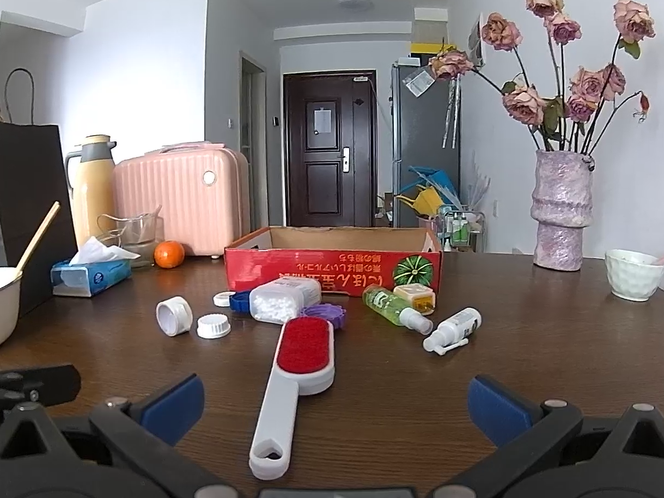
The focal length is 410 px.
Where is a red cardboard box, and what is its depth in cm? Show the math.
Pixel: (349, 260)
Edges: (225, 260), (440, 262)
Apparent span = sqrt((440 - 225)^2 + (262 - 260)^2) = 215 px
Physical span ≈ 32.2 cm
Distance from the camera = focal length * physical span / apparent span = 410 * 32.2 / 215 = 61.4 cm
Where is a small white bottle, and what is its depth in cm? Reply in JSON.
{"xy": [452, 332], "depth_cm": 42.1}
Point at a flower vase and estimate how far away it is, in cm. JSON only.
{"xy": [561, 209], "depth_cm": 69.6}
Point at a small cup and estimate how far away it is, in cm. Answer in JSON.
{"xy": [634, 275], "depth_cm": 52.8}
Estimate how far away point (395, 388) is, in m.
0.355
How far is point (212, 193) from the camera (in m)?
0.801
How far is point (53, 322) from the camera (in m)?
0.494
